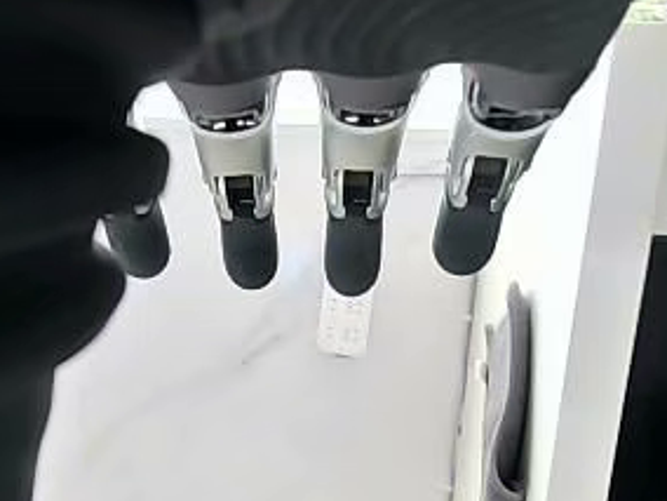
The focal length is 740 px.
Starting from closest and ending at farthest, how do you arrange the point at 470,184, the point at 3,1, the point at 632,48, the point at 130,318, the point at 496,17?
the point at 3,1 < the point at 496,17 < the point at 470,184 < the point at 632,48 < the point at 130,318

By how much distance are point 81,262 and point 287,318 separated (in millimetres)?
975

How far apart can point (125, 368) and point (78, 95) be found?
1.06 metres

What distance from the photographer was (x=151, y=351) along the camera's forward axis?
41.64 inches

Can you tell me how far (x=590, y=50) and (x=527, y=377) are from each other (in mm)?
492

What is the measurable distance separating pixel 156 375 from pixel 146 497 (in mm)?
200

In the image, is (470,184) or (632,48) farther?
(632,48)

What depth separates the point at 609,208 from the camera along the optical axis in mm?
458

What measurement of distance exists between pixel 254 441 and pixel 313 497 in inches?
4.86

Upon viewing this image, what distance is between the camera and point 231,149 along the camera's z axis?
0.15 m

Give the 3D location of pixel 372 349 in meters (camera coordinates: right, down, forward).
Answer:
(0.055, 0.141, 1.030)

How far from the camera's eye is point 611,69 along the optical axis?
451 mm

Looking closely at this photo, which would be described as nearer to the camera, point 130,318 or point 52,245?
point 52,245

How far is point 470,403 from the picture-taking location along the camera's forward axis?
94.0 cm

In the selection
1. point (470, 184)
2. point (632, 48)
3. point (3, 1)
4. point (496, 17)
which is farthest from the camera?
point (632, 48)

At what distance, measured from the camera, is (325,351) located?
103.6cm

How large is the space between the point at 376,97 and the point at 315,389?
37.34 inches

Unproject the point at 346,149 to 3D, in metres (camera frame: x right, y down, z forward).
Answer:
(0.002, -0.019, 0.147)

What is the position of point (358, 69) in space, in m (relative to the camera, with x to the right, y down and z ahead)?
(0.003, -0.022, 0.097)

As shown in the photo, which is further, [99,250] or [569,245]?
[569,245]

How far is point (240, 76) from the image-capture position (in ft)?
0.32

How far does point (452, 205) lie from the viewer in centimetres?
17.1

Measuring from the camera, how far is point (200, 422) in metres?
1.06
